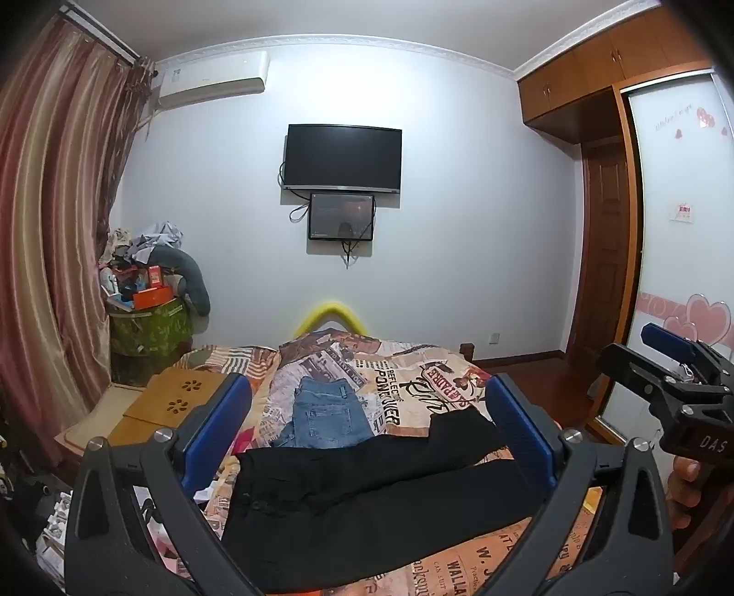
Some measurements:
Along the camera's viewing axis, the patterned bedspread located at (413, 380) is 0.91 metres out.
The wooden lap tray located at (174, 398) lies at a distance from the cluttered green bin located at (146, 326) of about 0.81 metres.
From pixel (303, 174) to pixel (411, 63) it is 1.21 metres.
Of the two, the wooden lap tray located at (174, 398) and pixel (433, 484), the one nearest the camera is pixel (433, 484).
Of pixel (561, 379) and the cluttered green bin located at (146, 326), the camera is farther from pixel (561, 379).
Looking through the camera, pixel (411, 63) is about 1.53 metres away.
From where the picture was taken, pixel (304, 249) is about 1.74 metres away.
